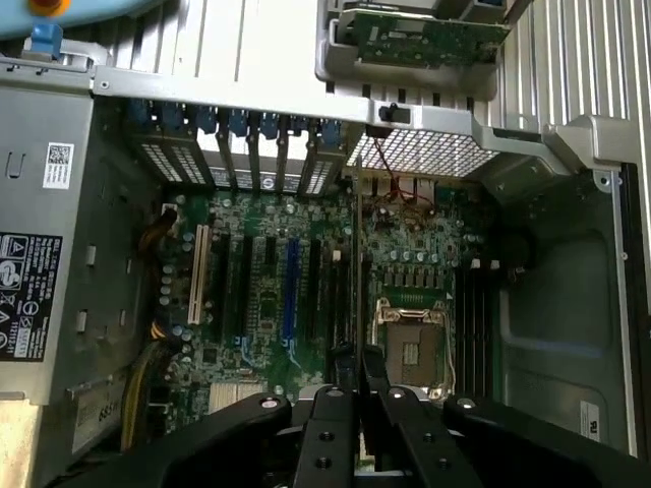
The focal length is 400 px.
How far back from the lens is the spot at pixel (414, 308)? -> About 38.0 centimetres.
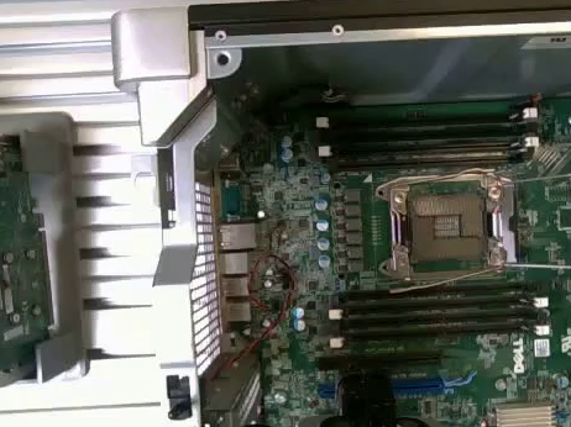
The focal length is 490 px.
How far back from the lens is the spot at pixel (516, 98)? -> About 34.1 centimetres.
